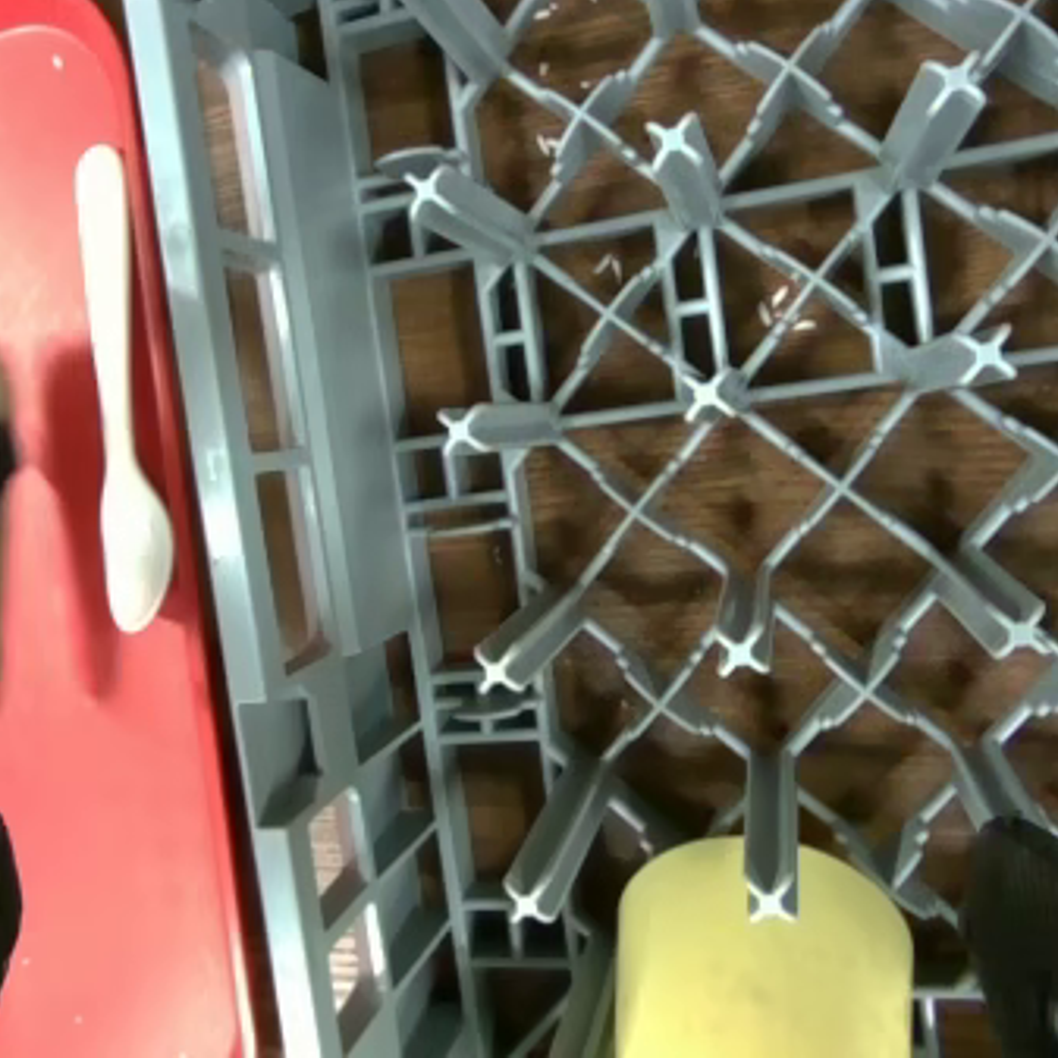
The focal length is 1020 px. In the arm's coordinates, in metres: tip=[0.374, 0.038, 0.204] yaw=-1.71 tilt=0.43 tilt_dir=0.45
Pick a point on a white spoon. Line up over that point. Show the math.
White spoon: pixel (139, 554)
Spot straight below the gripper: (669, 561)
Offset right in the picture: about -0.171 m
Offset up in the picture: about -0.005 m
Picture right, in the arm's axes = (cos(yaw), sin(yaw)) = (cos(-1.71), sin(-1.71)) = (-0.139, -0.990)
Picture up, in the arm's axes = (-sin(yaw), cos(yaw)) = (0.990, -0.139)
Move = offset right * picture right + offset up * picture up = -0.171 * (-0.139, -0.990) + (-0.005) * (0.990, -0.139) = (0.019, 0.170) m
Goal = tip + move = (0.374, 0.038) + (0.019, 0.170) = (0.393, 0.208) m
Distance to move = sqrt(0.019^2 + 0.170^2) = 0.171 m
Already lined up (within 0.02 m)? 0.171 >= 0.02, so no
